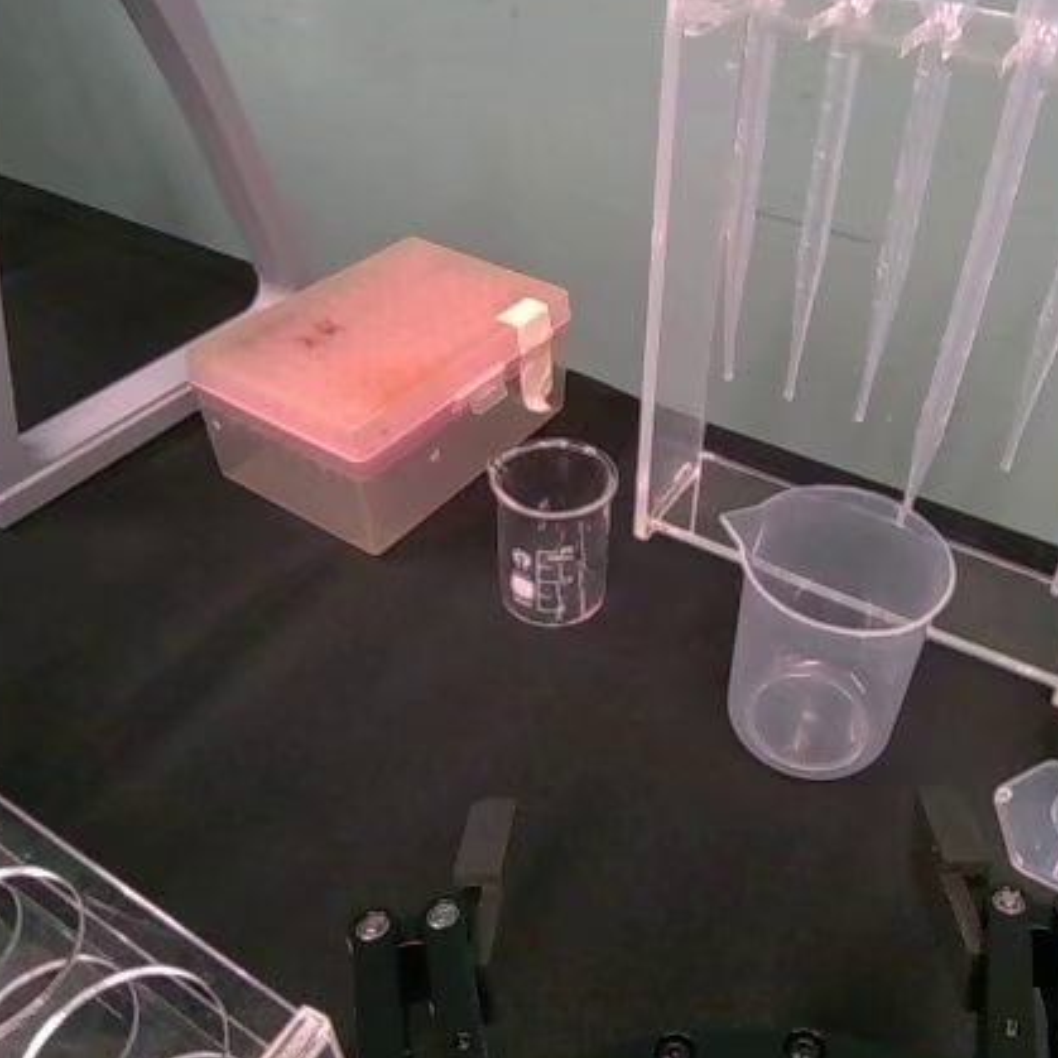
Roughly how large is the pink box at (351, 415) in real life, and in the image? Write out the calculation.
True span: about 13.9 cm
Opposite edges: (228, 475), (566, 311)
Span in the image = sqrt((566 - 228)^2 + (475 - 311)^2) = 376 px
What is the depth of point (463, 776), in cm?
27.8
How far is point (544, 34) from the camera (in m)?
0.65
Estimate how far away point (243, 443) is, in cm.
34.8
